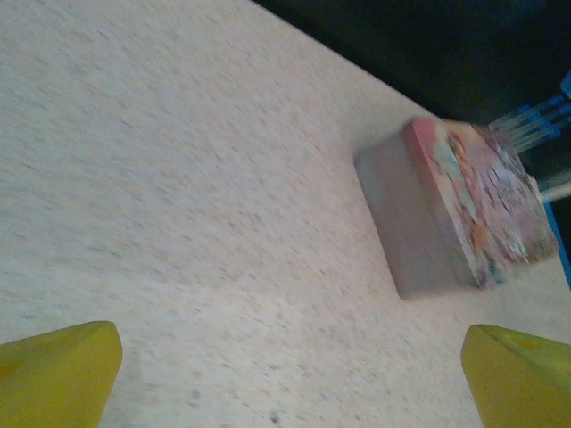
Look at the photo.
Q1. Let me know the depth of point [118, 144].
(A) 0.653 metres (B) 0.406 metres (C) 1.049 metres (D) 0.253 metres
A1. (D) 0.253 metres

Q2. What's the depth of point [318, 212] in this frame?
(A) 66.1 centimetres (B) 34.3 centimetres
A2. (B) 34.3 centimetres

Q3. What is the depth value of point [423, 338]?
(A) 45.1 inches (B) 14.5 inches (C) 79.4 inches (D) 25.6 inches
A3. (B) 14.5 inches

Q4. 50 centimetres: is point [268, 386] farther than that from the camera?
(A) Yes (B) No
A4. (B) No

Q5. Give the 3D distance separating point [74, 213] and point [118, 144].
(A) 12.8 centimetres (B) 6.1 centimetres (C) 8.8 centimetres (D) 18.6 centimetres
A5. (B) 6.1 centimetres

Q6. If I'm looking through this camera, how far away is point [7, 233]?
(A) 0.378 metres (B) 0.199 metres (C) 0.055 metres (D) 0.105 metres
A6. (B) 0.199 metres

